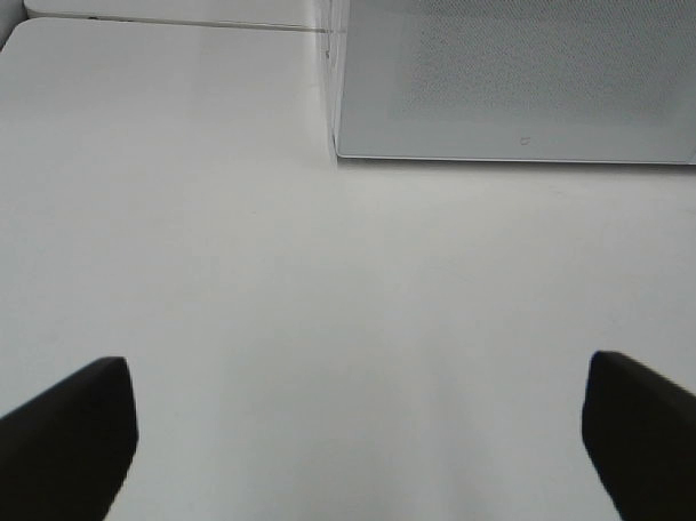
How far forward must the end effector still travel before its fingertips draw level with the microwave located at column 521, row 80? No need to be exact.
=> I'd say 15 in.
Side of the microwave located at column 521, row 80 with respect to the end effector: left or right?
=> Pretty sure it's right.
